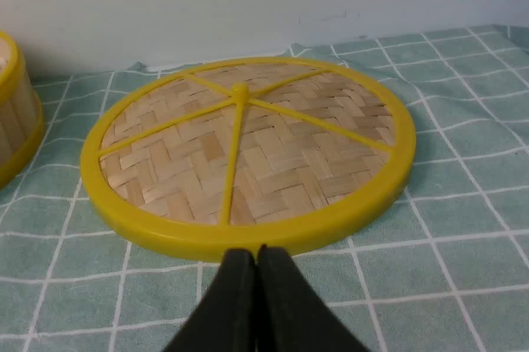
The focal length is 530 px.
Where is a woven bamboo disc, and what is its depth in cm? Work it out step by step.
Pixel: (248, 155)
Opposite edges: (82, 175), (414, 141)
Apparent span = √((414 - 82)² + (175 - 141)²) = 334 px
True span ≈ 24.1 cm
Distance = focal length · true span / apparent span = 530 · 24.1 / 334 = 38.2 cm
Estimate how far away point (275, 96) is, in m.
0.440
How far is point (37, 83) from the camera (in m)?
0.582
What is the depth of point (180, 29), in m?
0.571
